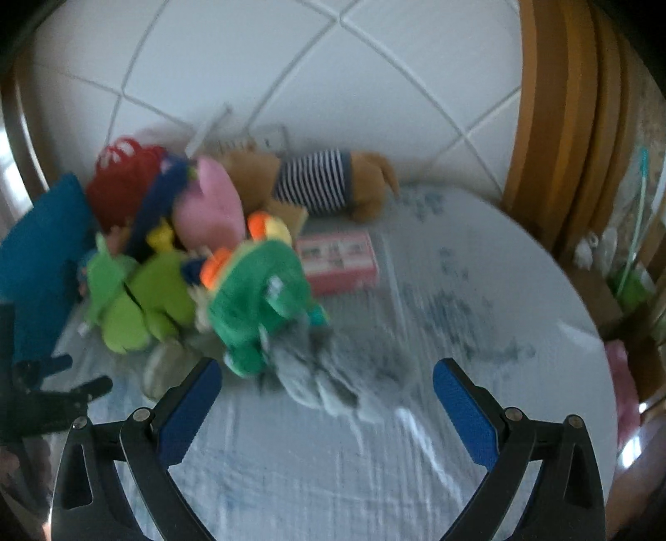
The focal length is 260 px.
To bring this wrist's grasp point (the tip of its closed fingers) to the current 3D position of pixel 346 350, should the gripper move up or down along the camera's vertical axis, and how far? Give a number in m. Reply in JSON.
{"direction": "down", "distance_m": 0.032}

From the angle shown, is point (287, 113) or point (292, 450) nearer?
point (292, 450)

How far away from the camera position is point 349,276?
0.375 meters

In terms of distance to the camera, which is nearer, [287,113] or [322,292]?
[322,292]

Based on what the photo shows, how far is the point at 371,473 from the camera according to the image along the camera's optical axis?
225 millimetres

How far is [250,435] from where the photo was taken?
0.268 meters

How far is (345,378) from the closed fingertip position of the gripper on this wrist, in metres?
0.136

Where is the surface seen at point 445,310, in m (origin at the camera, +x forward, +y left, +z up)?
(0.355, -0.175, -0.041)

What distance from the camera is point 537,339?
291 millimetres

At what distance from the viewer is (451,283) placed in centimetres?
38.7

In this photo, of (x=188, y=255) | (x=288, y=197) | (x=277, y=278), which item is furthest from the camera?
(x=288, y=197)

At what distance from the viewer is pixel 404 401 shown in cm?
27.8

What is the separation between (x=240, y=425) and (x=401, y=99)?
2.314 feet

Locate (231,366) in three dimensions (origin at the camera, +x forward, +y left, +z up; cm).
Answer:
(25.2, 10.4, -8.9)

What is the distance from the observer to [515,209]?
1.796ft

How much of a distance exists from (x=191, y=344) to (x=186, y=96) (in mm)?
594

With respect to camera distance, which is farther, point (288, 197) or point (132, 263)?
point (288, 197)

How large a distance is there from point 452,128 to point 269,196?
49.0cm

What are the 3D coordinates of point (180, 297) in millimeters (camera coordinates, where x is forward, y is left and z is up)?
(325, 212, -20)

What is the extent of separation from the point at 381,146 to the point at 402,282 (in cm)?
38.5

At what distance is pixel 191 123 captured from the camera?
0.503m

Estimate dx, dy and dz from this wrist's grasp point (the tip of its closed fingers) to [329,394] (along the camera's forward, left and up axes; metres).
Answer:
(0.127, 0.000, -0.082)

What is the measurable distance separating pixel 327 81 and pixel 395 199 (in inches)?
12.95

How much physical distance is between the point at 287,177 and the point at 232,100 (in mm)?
276

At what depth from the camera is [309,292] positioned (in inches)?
9.69

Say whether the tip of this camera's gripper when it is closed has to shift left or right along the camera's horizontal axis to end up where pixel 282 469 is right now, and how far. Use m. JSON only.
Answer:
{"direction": "left", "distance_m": 0.055}

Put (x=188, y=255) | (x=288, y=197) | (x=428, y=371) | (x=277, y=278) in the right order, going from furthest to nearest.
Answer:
1. (x=288, y=197)
2. (x=188, y=255)
3. (x=428, y=371)
4. (x=277, y=278)
